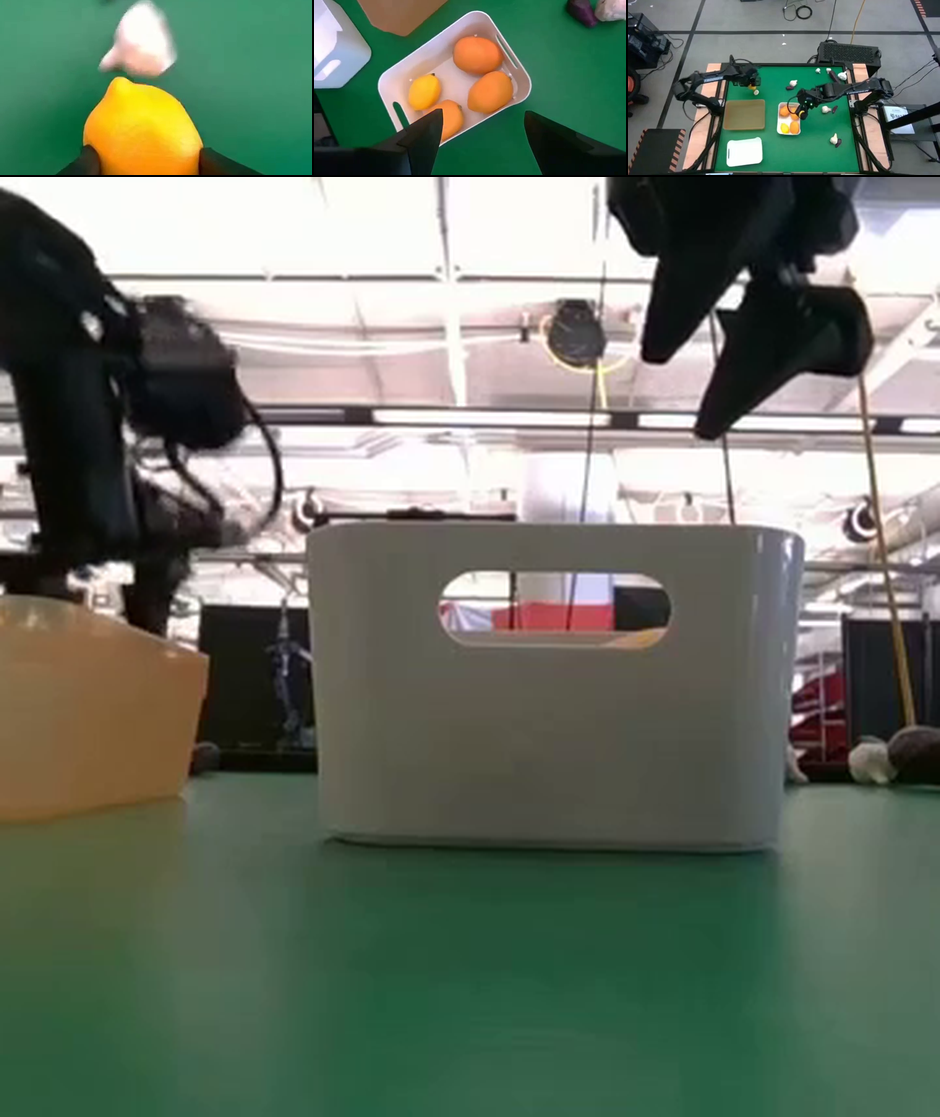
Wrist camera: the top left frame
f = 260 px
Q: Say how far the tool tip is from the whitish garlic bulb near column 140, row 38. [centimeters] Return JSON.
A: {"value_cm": 6}
